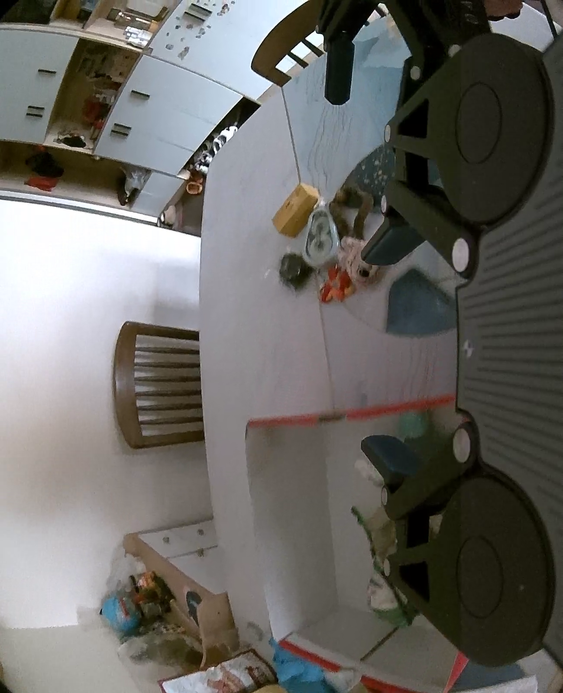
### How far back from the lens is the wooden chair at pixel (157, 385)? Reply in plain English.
The wooden chair at pixel (157, 385) has a depth from the camera of 109.9 centimeters.

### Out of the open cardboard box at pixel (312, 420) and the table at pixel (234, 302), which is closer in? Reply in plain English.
Of the table at pixel (234, 302) and the open cardboard box at pixel (312, 420), the one nearer the lens is the open cardboard box.

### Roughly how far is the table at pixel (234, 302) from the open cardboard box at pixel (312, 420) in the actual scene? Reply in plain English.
The distance of the table at pixel (234, 302) from the open cardboard box at pixel (312, 420) is about 32.1 centimeters.

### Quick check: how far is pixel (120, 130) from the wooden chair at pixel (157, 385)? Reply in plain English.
The vector from pixel (120, 130) to the wooden chair at pixel (157, 385) has a length of 195.5 centimeters.

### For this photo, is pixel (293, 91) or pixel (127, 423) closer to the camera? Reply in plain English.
Comparing pixel (293, 91) and pixel (127, 423), the smaller distance from the camera belongs to pixel (293, 91).

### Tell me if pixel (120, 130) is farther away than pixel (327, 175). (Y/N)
Y

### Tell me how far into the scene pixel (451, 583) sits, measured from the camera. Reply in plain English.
Pixel (451, 583) sits 5.0 centimeters from the camera.

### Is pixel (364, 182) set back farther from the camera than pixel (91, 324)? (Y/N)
N

